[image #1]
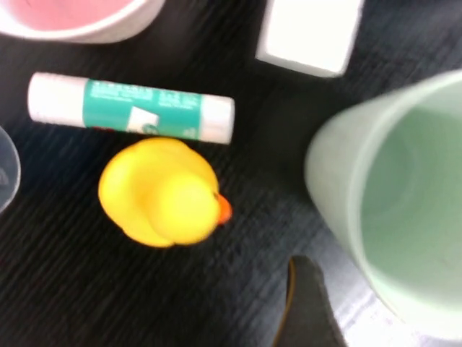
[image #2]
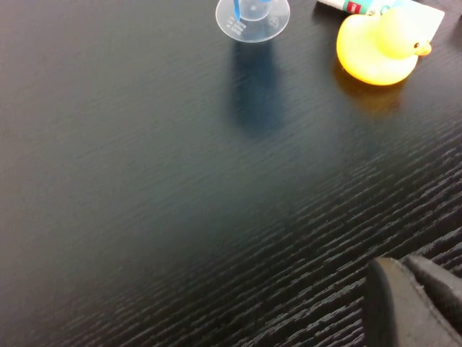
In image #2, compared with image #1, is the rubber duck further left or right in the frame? right
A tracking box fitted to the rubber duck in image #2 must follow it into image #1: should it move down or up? down
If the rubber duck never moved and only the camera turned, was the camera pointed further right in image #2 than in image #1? no
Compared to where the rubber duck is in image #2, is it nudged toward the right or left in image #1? left
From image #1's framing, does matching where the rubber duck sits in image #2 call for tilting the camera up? no
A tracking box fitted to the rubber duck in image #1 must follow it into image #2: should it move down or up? up
